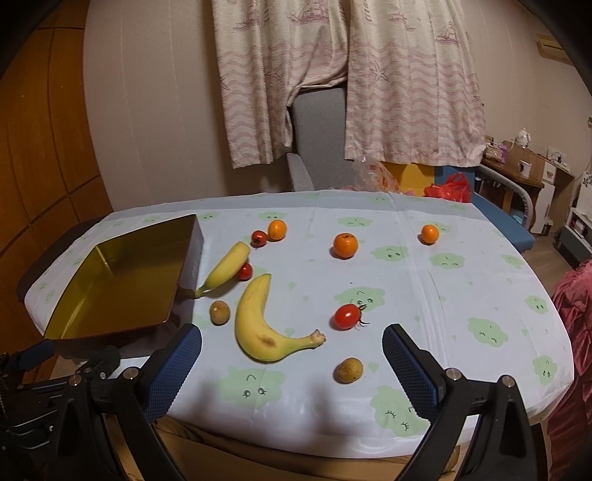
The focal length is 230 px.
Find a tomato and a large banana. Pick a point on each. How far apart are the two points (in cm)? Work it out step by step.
Tomato: pixel (348, 314), depth ≈ 23.9 cm
Large banana: pixel (233, 261), depth ≈ 29.3 cm
Difference in the image plane ≈ 15.0 cm
Depth difference = 29.3 - 23.9 = 5.4 cm
Distance = √(difference in the image plane² + depth difference²) = √(15.0² + 5.4²) = 15.9 cm
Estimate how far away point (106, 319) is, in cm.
27.3
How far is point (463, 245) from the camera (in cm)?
35.5
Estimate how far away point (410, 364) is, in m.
0.075
